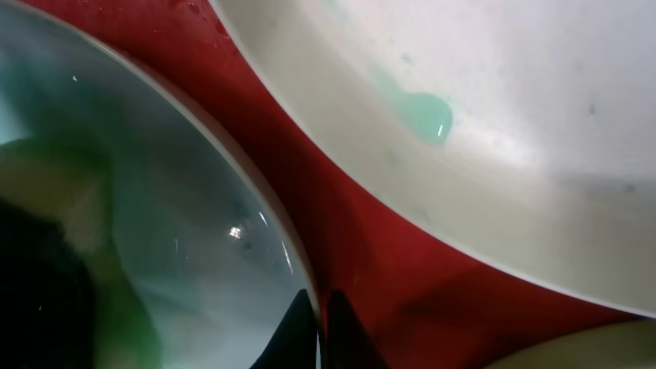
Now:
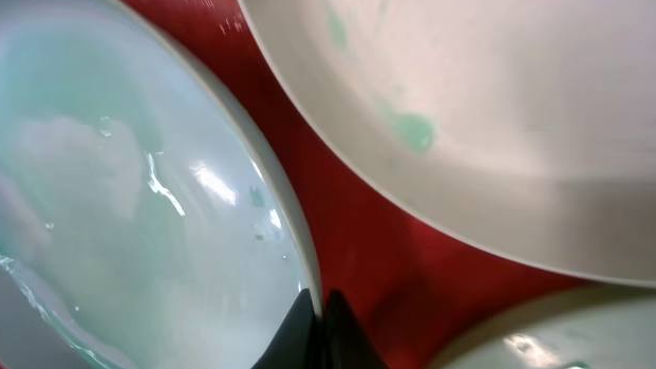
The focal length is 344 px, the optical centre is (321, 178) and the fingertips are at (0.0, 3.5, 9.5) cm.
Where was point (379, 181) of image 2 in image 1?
[378, 186]
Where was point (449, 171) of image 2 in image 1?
[473, 167]
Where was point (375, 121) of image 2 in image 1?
[379, 103]
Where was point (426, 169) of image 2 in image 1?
[443, 168]
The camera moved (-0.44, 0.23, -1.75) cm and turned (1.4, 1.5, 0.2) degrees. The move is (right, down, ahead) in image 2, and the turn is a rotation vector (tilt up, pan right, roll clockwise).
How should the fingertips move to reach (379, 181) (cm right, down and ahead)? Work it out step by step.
In image 1: (378, 186)
Lens distortion: small
Corrected for the turn = (378, 186) rotated by (-1.4, -1.5, -0.2) degrees = (369, 194)
Shift in y = 194 − 181 = 13 px
Pixels from centre = 194 − 178 = 16 px
Depth = (focal length × move down − pixels from centre × move ahead) ÷ shift = (344 × 0.23 − 16 × (-1.75)) ÷ 13 = (79.12 − (-28)) ÷ 13 = 107.12 ÷ 13 = 8.2 cm
Right of the camera = (x − centre x) × depth ÷ focal length = (379 − 321) × 8.2 ÷ 344 = 1.4 cm
Down from the camera = (y − centre y) × depth ÷ focal length = (181 − 178) × 8.2 ÷ 344 = 0.1 cm
Offset = (right, down, depth) − fingertips = (1.4, 0.1, 8.2) − (0.0, 3.5, 9.5) = (1.4, -3.4, -1.3) cm
Between the fingers? no
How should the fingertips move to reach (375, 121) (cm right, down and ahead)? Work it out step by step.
In image 1: (379, 103)
Lens distortion: small
Corrected for the turn = (379, 103) rotated by (-1.4, -1.5, -0.2) degrees = (369, 112)
Shift in y = 112 − 121 = -9 px, too small to triangulate
Depth ≈ 9.1 cm
Right of the camera = (x − centre x) × depth ÷ focal length = (375 − 321) × 9.1 ÷ 344 = 1.4 cm
Down from the camera = (y − centre y) × depth ÷ focal length = (121 − 178) × 9.1 ÷ 344 = -1.5 cm
Offset = (right, down, depth) − fingertips = (1.4, -1.5, 9.1) − (0.0, 3.5, 9.5) = (1.4, -5.0, -0.4) cm
Between the fingers? no
